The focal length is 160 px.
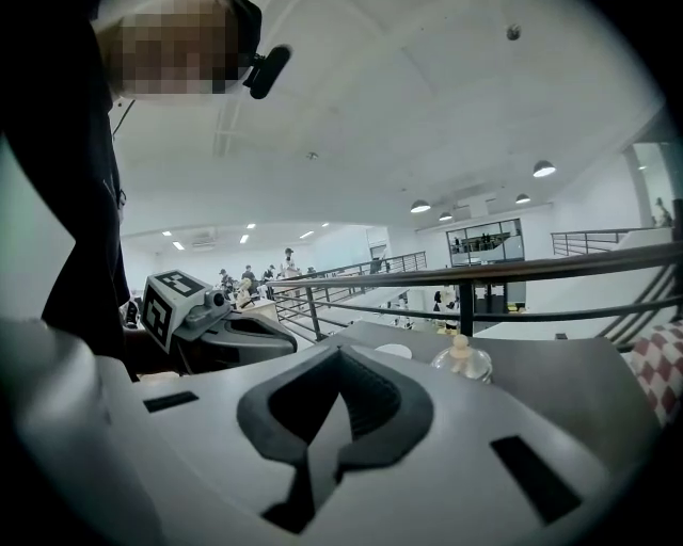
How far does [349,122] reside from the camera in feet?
7.38

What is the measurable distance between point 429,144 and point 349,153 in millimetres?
1831

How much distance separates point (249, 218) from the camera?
2857mm

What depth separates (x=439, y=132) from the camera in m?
2.45

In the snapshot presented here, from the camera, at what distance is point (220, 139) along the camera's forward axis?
1.79 meters

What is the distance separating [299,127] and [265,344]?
10.866 ft

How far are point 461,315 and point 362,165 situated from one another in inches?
152.36

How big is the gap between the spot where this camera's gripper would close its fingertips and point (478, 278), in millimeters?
757

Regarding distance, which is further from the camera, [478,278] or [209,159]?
[209,159]

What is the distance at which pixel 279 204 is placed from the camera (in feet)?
10.27

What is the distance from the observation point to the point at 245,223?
2843mm

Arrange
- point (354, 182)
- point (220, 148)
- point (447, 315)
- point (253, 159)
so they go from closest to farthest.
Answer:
point (447, 315) → point (220, 148) → point (253, 159) → point (354, 182)

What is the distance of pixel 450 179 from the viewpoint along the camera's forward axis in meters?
4.04

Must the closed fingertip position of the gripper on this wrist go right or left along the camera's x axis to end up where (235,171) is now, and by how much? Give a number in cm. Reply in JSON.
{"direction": "left", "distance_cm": 194.9}

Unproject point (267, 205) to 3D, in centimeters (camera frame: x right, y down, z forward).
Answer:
(-152.1, -132.6, 299.3)

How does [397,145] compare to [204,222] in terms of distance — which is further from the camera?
[397,145]

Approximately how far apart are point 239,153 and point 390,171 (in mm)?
3440

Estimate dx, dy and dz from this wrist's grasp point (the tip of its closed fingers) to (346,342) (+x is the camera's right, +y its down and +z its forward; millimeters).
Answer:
(28, 302, 641)

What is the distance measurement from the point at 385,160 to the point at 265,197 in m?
2.83

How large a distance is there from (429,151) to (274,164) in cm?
347.1

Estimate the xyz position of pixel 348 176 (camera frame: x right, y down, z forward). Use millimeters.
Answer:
(161, -2355, 3718)

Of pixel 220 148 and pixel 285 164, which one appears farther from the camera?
pixel 285 164

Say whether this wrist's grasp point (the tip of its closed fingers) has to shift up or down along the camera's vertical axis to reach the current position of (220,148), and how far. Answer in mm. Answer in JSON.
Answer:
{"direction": "up", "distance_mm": 2123}

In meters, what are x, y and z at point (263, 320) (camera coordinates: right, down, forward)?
(-0.114, 0.073, 0.214)

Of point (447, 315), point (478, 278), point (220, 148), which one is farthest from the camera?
point (220, 148)

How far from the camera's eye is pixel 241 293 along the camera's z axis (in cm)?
241.4

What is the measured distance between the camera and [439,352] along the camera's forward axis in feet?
1.68
